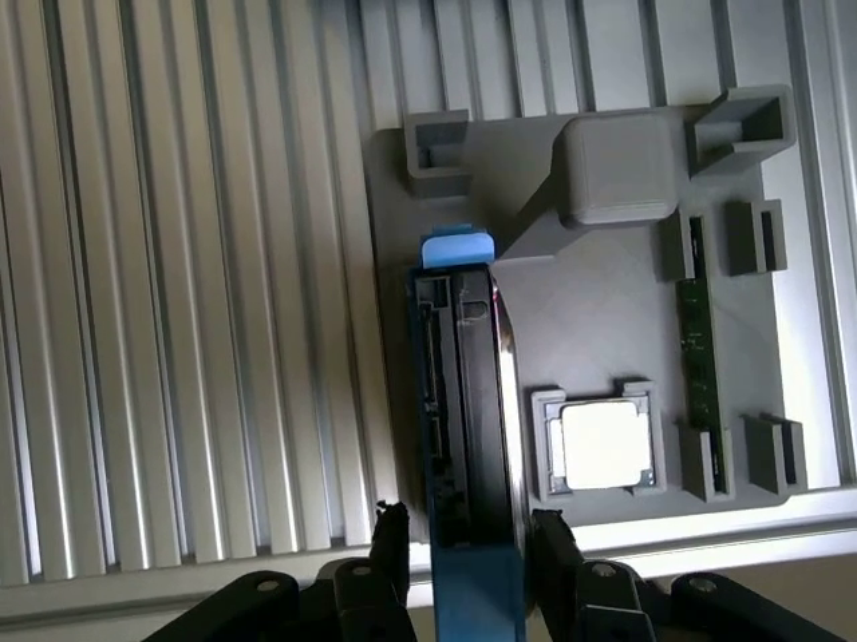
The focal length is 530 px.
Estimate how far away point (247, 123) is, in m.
0.276
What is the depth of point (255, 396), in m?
0.278
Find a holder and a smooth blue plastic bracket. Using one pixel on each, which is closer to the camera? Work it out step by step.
Holder: pixel (589, 335), depth ≈ 27.2 cm
Smooth blue plastic bracket: pixel (457, 250), depth ≈ 11.5 cm
Comparison: 11.5 < 27.2
Closer to the camera: smooth blue plastic bracket
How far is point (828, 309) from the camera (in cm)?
28.3
